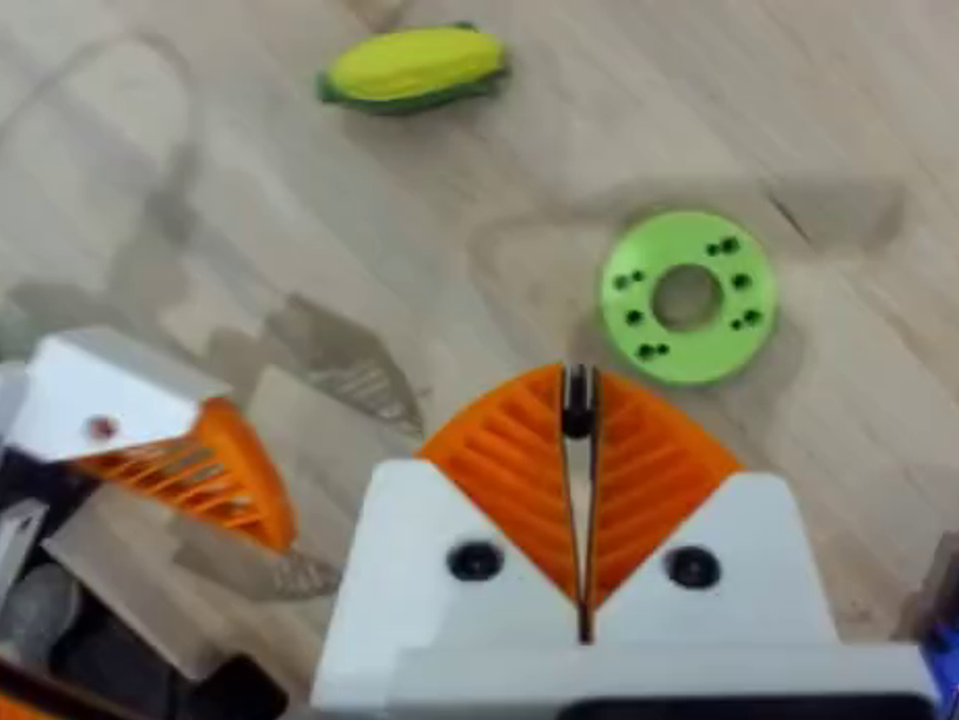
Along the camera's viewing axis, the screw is 7.1 inches out.
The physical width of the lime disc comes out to 3.5 inches.
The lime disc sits 15.9 inches from the camera.
